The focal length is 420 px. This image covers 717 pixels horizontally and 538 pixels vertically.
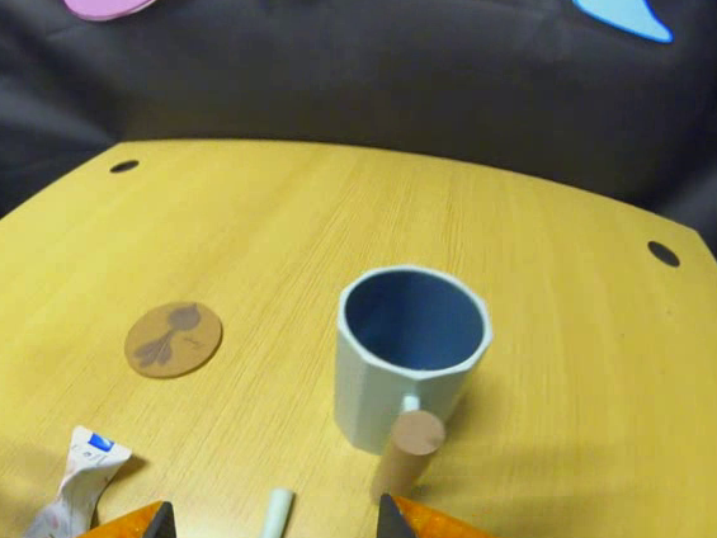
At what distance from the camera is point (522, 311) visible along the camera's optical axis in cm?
35.1

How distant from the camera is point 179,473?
20.5cm

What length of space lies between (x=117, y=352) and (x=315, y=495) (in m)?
0.210

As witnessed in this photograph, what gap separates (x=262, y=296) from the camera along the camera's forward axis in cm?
35.3

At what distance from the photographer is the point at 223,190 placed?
53.4 cm

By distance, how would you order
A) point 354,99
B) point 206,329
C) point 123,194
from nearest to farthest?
point 206,329, point 123,194, point 354,99

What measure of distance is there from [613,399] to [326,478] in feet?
0.791

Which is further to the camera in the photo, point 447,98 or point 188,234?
point 447,98

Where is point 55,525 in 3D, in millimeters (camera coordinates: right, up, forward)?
(-170, -165, 139)

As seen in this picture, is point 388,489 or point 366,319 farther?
point 366,319

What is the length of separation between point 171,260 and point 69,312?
12.5cm

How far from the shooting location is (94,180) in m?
0.601

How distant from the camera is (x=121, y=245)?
0.421 m

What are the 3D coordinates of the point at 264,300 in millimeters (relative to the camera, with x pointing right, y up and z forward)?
(-82, -30, 349)

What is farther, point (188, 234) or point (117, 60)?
point (117, 60)

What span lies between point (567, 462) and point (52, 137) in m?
1.061

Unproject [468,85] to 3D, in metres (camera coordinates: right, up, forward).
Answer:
(0.186, 0.327, 0.562)

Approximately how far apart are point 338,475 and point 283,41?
0.673 metres

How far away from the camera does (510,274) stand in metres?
0.395

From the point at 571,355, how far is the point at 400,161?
0.442m

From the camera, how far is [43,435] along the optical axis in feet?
0.683

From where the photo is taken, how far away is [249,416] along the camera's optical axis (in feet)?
0.815

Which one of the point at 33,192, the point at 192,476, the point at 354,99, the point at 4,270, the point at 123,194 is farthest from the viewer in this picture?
the point at 33,192
